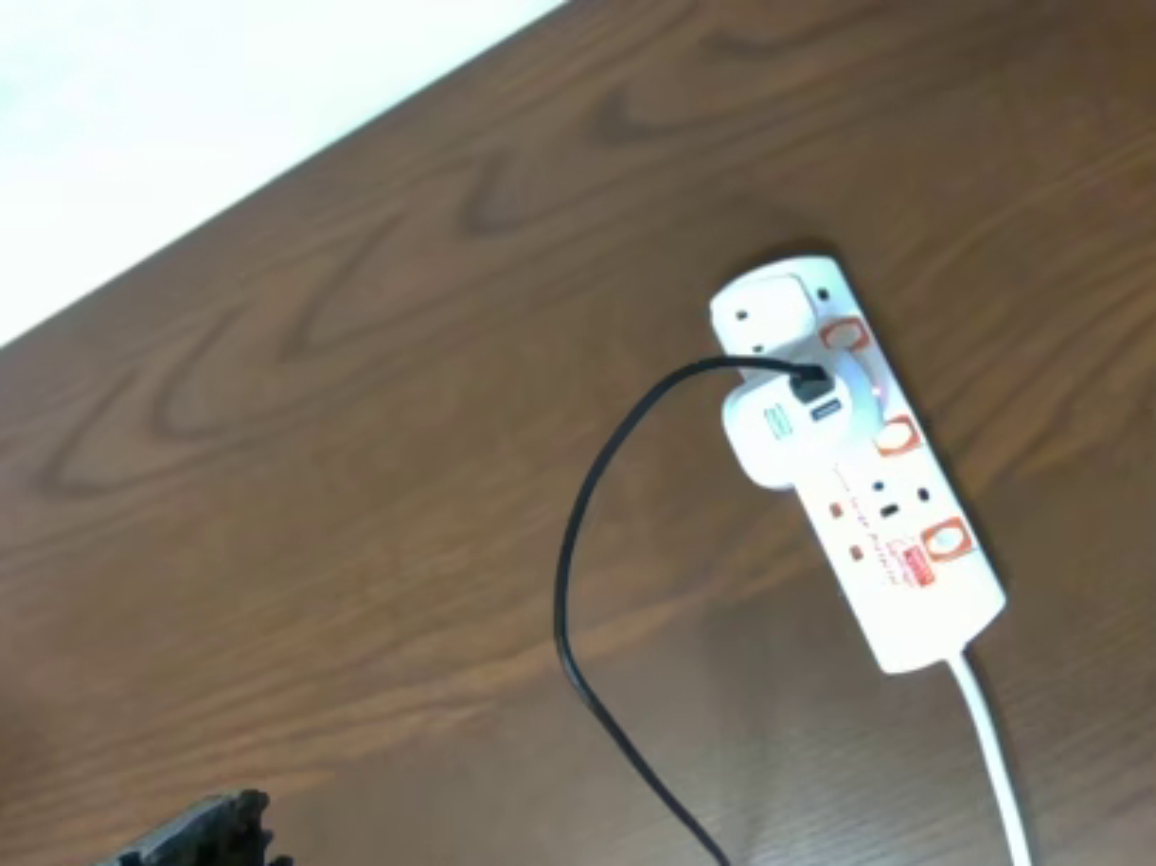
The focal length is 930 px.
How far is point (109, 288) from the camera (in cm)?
59.2
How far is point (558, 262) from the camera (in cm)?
51.3
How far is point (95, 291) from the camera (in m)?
0.595
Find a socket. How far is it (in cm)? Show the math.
Position in the image: (884, 509)
Endpoints: (796, 491), (921, 429)
Span in the image = √((921 − 796)² + (491 − 429)²) = 140 px
Physical span ≈ 6.5 cm
Depth = focal length × physical span / span in the image = 930 × 6.5 / 140 = 43.2 cm
